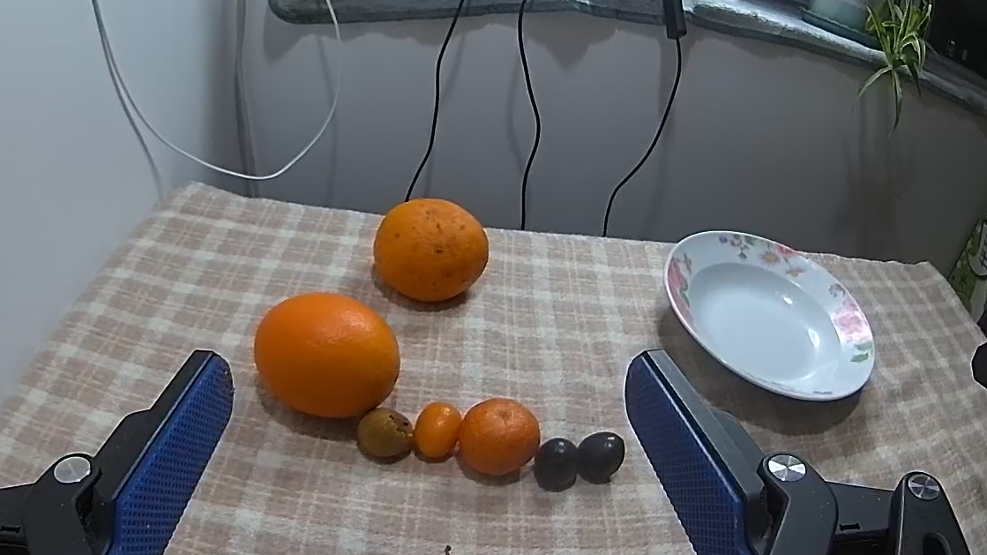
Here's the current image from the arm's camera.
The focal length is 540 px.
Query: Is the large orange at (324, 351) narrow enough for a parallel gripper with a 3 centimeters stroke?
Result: nope
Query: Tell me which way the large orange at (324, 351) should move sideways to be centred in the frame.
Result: right
